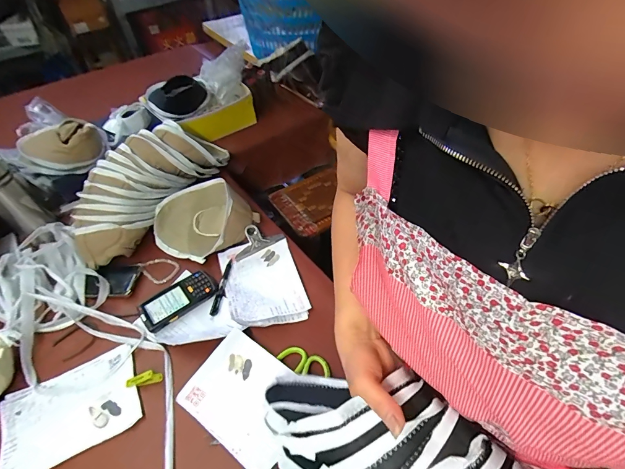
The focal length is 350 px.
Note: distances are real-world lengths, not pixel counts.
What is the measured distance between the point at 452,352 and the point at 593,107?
0.764 ft

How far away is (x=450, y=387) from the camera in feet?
1.137

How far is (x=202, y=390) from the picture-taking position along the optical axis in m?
0.580

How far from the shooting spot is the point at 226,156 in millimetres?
963

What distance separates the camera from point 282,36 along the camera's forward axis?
117.1 cm

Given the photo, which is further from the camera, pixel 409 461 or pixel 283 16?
pixel 283 16

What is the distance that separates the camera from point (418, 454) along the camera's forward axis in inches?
12.35

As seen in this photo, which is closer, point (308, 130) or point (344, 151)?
point (344, 151)

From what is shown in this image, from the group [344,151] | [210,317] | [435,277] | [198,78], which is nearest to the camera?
[435,277]

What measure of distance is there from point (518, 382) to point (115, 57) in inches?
90.49

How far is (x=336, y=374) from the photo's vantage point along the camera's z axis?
0.590 meters

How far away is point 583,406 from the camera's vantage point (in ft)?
0.648

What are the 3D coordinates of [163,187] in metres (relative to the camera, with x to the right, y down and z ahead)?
(-0.340, -0.108, 0.792)

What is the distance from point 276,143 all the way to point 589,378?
42.33 inches

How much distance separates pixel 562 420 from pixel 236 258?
2.003ft

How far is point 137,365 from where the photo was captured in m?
0.610

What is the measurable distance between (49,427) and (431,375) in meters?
0.616

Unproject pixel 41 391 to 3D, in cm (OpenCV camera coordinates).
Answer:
(-47.3, 27.4, 60.6)

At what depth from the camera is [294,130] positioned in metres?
1.196

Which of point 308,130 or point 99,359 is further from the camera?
point 308,130

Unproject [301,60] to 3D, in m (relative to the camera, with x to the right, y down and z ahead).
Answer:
(-0.036, -0.552, 1.098)

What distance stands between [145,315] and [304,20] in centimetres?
103.6

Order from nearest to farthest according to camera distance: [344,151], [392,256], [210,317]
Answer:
1. [392,256]
2. [344,151]
3. [210,317]
